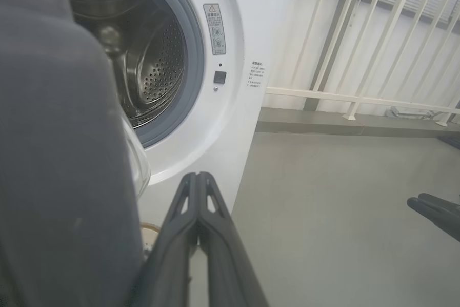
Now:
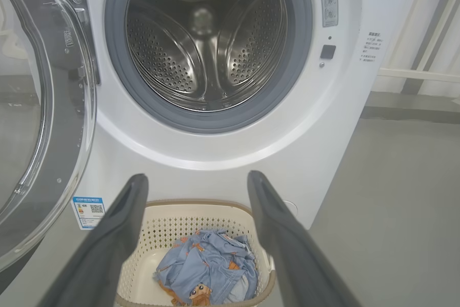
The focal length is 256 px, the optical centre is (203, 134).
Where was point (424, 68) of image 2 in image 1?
[318, 89]
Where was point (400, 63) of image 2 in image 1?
[300, 85]
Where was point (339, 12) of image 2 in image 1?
[226, 42]
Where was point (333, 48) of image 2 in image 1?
[224, 74]
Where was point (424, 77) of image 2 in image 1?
[319, 96]
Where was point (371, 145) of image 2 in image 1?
[278, 156]
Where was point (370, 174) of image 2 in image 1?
[277, 184]
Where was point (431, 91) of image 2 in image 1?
[326, 108]
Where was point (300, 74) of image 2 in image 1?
[197, 97]
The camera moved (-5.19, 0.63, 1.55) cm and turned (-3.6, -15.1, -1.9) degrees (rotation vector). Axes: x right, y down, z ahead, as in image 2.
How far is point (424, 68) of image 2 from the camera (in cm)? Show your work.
Match in image 1: (318, 89)
Lens distortion: too large to triangulate
Depth by eye ≈ 131.4 cm
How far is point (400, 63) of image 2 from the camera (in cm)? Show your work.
Match in image 1: (300, 85)
Lens distortion: too large to triangulate
Depth by eye ≈ 131.4 cm
